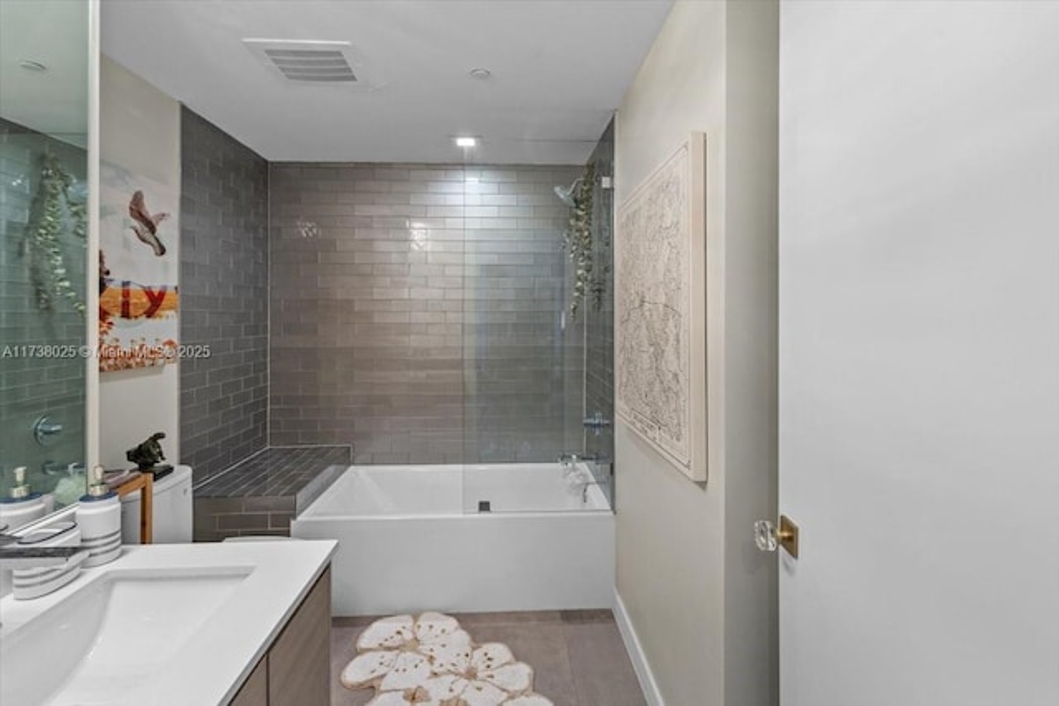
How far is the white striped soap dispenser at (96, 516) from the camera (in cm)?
132.0
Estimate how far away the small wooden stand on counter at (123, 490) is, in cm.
172.8
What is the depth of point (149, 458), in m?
2.158
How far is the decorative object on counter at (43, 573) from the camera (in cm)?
119.7
